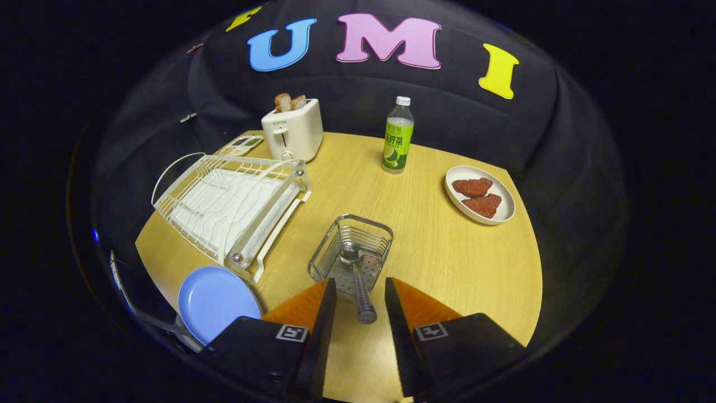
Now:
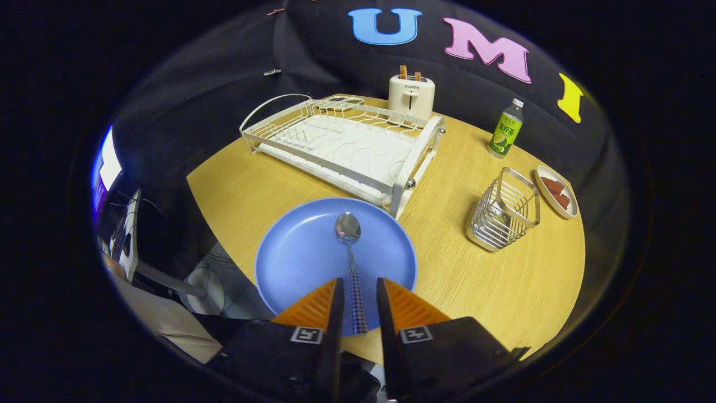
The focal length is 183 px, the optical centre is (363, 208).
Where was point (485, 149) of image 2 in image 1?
[379, 167]
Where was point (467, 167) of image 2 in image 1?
[345, 199]
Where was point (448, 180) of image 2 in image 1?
[316, 224]
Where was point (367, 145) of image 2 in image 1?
[242, 200]
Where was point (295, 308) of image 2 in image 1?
on the gripper
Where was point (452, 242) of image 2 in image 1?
hidden
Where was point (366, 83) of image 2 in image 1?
hidden
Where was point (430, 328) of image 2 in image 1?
on the gripper
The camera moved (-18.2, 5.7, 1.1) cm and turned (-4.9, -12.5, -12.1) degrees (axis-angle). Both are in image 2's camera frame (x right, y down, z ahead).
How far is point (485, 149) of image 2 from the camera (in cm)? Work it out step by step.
In image 1: (379, 167)
Lens distortion: too large to triangulate
Depth by eye ≈ 41.2 cm
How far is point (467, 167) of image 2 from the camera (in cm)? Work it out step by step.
In image 1: (345, 199)
Lens distortion: too large to triangulate
Depth by eye ≈ 35.6 cm
